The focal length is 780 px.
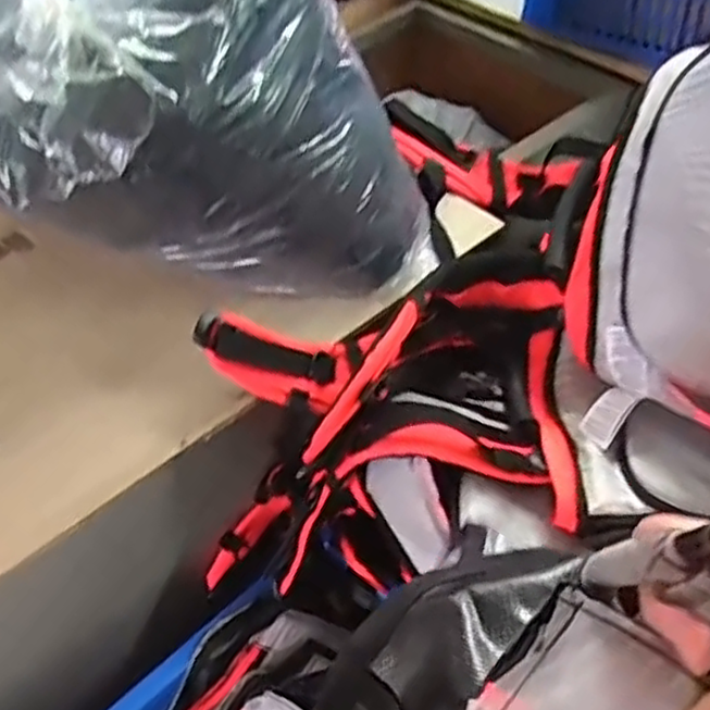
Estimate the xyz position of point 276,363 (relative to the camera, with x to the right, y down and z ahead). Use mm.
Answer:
(-73, 10, 736)

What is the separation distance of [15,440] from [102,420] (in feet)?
0.266

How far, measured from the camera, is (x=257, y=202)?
71.0 cm

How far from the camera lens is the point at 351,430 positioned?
2.546ft

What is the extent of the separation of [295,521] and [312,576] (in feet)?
0.499

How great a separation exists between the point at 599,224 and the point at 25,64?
1.748ft

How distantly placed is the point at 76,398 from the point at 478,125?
29.33 inches

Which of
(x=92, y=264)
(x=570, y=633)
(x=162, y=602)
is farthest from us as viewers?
(x=162, y=602)

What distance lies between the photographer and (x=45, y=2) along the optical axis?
69.9cm

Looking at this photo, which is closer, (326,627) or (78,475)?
(78,475)

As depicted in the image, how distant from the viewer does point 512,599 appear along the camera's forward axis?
27.5cm

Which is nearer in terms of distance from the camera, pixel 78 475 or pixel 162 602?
pixel 78 475

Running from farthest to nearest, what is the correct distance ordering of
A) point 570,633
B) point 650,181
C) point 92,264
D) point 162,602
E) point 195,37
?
point 162,602
point 92,264
point 650,181
point 195,37
point 570,633

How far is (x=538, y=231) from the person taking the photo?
89.3 cm

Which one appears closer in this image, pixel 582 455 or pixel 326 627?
pixel 582 455

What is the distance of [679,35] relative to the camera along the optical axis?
39.47 inches

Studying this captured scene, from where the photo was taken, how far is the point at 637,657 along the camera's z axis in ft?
0.765

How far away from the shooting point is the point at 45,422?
2.458 ft

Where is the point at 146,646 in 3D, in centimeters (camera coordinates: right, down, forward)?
(-25.4, 35.6, 93.1)

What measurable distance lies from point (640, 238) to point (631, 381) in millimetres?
135

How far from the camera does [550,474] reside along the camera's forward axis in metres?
0.745

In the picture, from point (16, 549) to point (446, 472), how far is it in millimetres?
389

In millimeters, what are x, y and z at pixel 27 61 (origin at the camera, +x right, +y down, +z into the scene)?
(-275, -245, 691)
